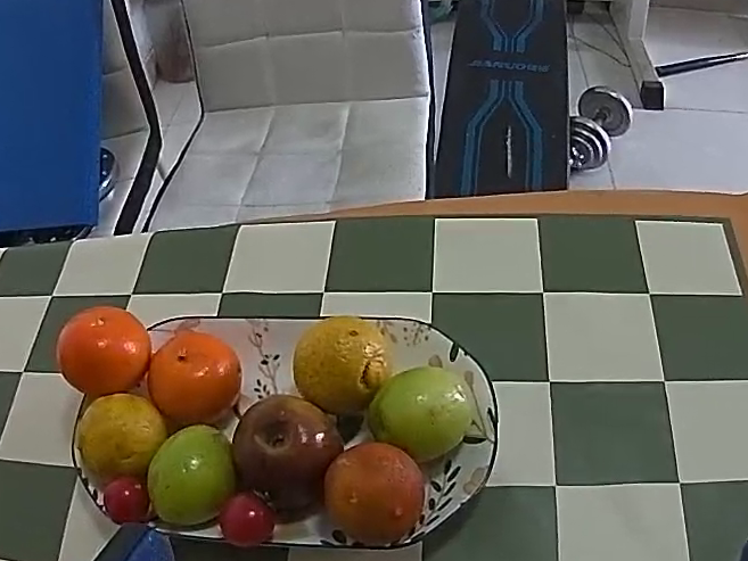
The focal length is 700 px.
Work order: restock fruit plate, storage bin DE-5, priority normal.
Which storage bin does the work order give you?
DE-5
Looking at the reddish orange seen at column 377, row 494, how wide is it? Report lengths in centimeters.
About 5.2 centimeters, judging by the image.
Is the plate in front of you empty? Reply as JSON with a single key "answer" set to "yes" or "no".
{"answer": "no"}
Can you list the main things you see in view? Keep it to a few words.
Fruit, plate, checkered tabletop, chair, bench, dumbbell
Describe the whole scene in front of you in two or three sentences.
A patterned oval plate piled with round fruit in orange, yellow, green and dark red sits on a green and white checkered tabletop. Behind the table are a pale padded chair, a black and blue exercise bench and a dumbbell on a light tiled floor. Something large and blue fills the upper left corner.
